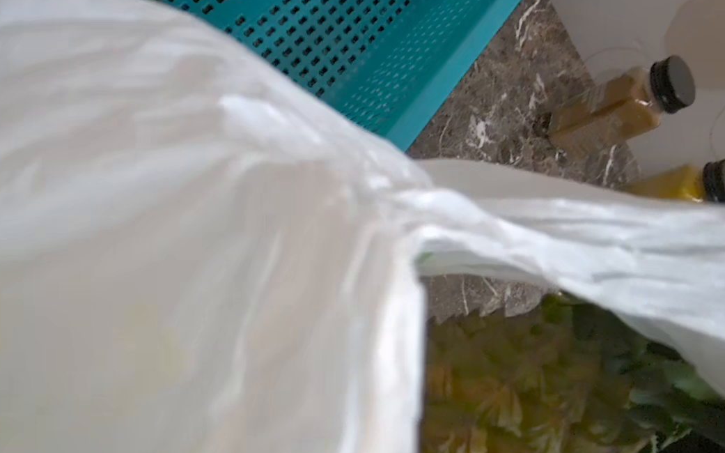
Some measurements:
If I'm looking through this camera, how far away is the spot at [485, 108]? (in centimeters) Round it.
Depth: 48 cm.
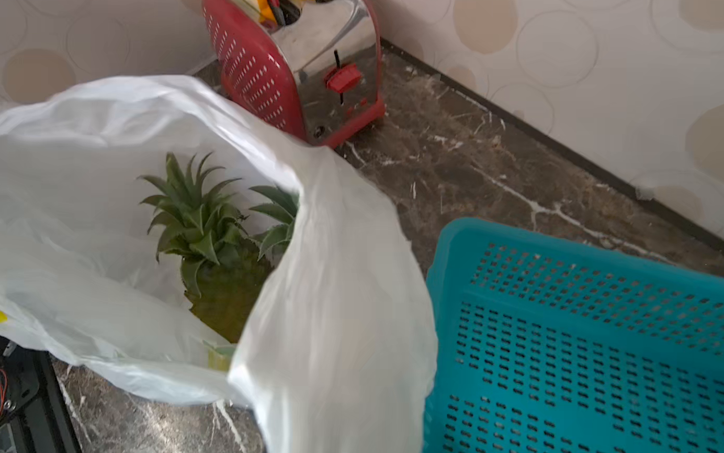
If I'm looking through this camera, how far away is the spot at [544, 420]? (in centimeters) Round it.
Depth: 41 cm.
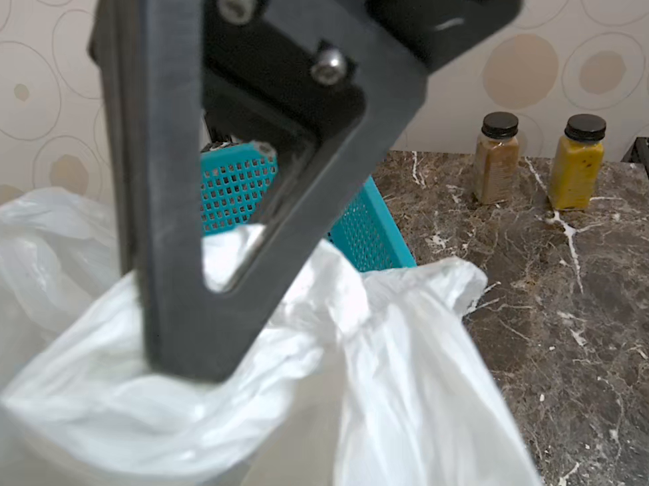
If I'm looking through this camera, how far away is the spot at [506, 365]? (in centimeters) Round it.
Depth: 43 cm.
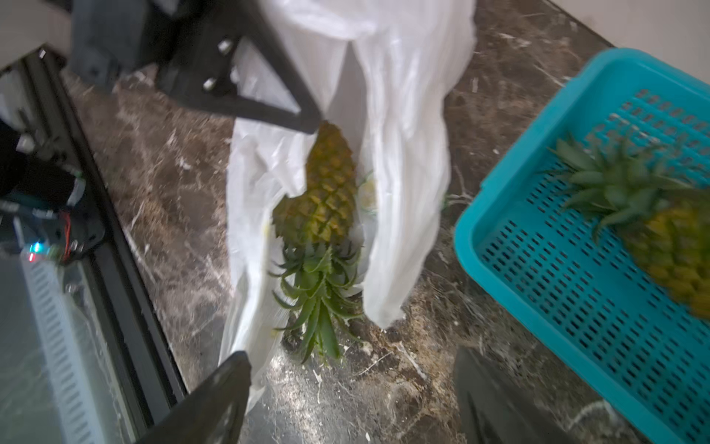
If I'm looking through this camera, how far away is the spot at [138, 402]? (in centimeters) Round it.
Depth: 28 cm.
